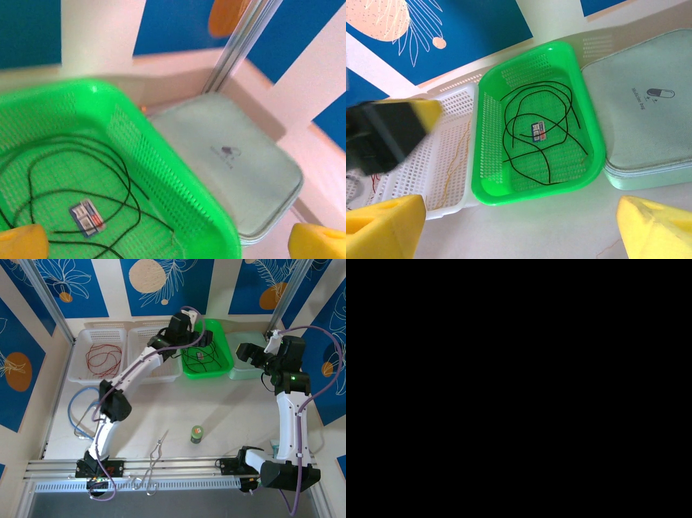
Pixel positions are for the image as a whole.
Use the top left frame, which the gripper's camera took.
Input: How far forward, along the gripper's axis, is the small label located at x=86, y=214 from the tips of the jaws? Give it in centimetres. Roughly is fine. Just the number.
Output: 21
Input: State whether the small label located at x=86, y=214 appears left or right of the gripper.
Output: left
